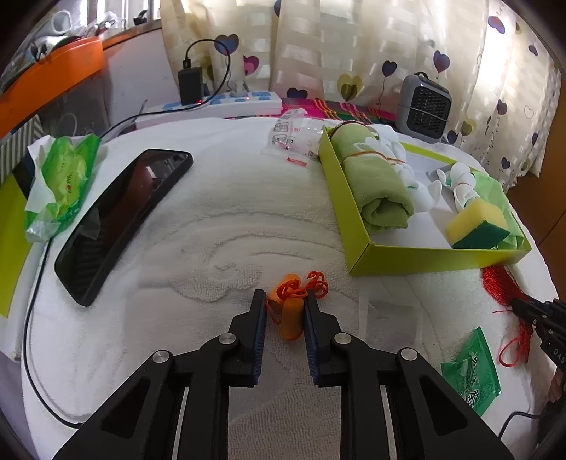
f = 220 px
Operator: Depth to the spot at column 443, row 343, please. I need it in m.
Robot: 0.111
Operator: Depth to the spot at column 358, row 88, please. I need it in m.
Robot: 0.380
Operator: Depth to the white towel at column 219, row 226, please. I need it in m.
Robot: 0.154
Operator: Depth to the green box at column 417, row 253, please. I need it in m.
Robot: 0.116
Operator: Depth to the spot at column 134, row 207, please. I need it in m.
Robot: 0.143
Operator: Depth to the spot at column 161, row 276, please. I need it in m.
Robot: 0.126
